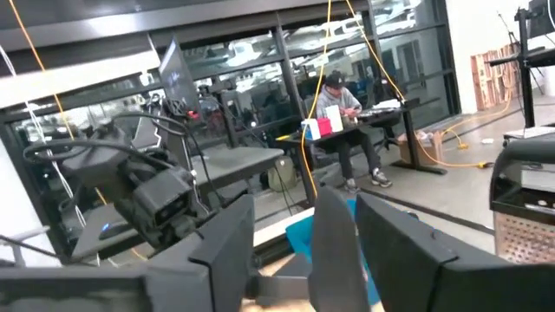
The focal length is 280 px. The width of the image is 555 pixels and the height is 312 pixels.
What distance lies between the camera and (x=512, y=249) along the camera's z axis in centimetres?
30.0

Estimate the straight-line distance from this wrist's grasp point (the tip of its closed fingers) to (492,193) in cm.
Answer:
29.3

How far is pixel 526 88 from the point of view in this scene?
9.961ft

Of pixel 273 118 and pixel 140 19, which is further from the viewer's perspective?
pixel 273 118

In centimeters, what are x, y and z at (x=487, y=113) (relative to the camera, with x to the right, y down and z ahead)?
(334.4, -67.9, 454.5)

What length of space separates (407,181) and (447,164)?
1.855 ft

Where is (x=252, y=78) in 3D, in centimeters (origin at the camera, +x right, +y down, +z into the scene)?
(-40.7, -103.1, 375.4)

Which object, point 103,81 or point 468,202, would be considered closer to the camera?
point 468,202

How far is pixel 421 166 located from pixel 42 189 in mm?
4195

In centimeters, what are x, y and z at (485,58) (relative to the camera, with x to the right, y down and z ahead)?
(327.2, -157.3, 449.9)

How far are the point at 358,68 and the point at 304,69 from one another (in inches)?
34.25

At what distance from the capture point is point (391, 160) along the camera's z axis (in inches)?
145.11

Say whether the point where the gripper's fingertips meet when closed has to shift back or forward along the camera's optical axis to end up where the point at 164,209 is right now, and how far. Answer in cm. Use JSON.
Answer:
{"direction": "forward", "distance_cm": 18.5}

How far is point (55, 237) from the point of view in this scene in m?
3.008

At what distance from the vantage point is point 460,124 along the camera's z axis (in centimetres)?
443.4

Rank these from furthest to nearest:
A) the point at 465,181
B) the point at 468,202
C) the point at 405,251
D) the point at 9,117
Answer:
the point at 9,117
the point at 465,181
the point at 468,202
the point at 405,251

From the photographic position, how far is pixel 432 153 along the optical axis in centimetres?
322.4

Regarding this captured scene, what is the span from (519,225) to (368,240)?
0.295m

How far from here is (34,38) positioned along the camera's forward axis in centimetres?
265.2

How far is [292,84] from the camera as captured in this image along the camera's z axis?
12.425ft

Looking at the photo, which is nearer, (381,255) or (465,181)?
(381,255)

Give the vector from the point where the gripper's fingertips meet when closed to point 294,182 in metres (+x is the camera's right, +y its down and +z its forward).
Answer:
(0.131, 0.322, 3.446)

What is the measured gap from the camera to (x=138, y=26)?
296.6 centimetres

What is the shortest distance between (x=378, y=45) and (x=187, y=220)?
454.1cm

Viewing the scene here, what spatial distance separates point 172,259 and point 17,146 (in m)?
3.974

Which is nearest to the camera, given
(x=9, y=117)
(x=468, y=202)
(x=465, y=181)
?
(x=468, y=202)

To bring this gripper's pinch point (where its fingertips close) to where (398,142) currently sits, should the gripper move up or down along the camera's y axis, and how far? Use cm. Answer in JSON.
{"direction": "up", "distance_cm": 17.7}
